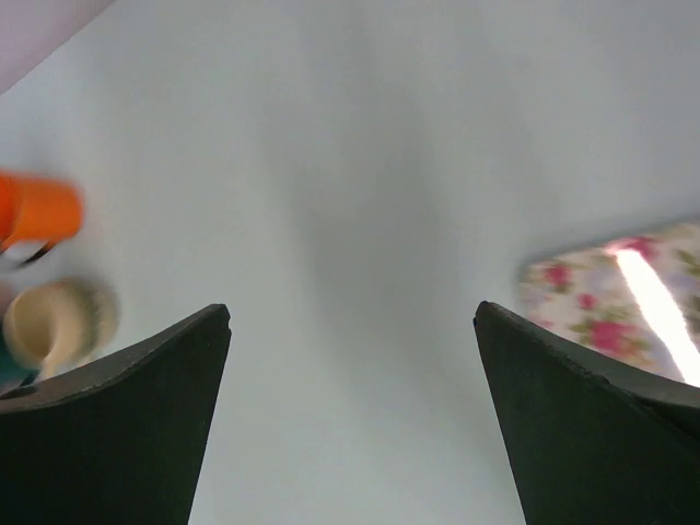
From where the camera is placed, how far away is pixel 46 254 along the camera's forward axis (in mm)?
602

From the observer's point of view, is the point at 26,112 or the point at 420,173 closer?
the point at 420,173

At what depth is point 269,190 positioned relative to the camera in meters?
0.460

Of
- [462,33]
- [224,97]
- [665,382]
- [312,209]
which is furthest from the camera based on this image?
[224,97]

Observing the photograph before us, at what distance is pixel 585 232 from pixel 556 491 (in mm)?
306

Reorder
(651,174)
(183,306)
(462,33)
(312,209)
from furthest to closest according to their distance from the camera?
1. (183,306)
2. (312,209)
3. (462,33)
4. (651,174)

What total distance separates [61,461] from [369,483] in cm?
41.9

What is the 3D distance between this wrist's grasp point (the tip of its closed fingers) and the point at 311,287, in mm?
300

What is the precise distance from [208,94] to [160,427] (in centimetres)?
46.8

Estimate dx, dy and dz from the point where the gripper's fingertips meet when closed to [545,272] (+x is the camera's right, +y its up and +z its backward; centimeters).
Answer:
(16.1, 1.0, -20.9)

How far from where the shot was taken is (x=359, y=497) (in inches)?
17.26

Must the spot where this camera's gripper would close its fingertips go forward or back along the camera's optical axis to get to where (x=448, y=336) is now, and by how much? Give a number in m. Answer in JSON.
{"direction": "forward", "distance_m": 0.246}

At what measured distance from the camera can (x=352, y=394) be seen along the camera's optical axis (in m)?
0.435

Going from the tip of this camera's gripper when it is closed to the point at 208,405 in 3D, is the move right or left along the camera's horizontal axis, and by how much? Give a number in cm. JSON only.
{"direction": "left", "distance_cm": 4.3}

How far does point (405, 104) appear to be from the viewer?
401 millimetres

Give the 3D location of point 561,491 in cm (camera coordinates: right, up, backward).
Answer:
(4.3, -4.7, -8.8)

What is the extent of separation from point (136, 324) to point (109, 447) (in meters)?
0.522

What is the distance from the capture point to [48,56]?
1.912 feet

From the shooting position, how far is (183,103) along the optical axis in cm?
49.9

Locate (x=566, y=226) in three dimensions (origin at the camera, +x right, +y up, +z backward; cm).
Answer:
(17.6, 3.2, -35.5)

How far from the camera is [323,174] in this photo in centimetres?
43.6

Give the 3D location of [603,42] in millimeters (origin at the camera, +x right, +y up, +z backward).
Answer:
(199, 179, -338)

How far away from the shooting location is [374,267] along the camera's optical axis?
1.376ft

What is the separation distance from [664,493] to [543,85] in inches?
14.35

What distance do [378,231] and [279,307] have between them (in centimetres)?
13.9

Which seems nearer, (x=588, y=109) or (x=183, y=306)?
(x=588, y=109)

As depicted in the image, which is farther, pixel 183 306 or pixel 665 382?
pixel 183 306
